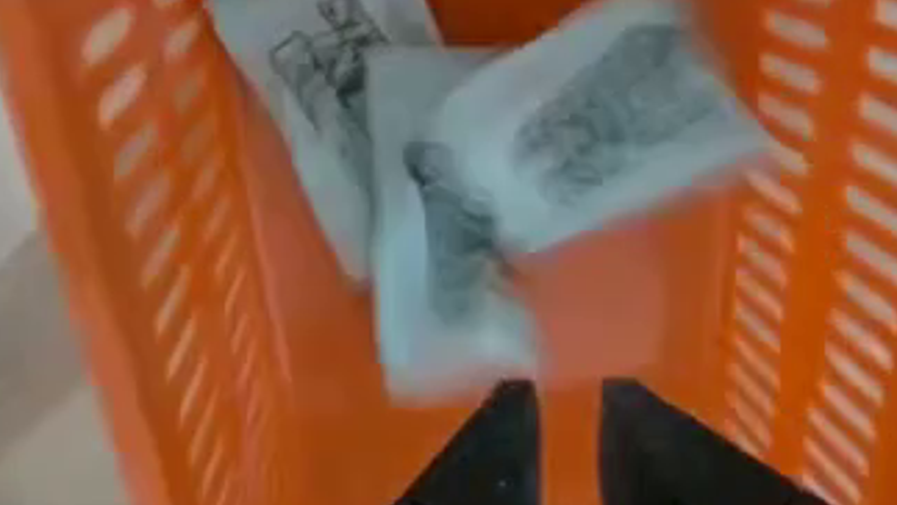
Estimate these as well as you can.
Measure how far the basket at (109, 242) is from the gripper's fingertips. Approximately 0.055 metres.
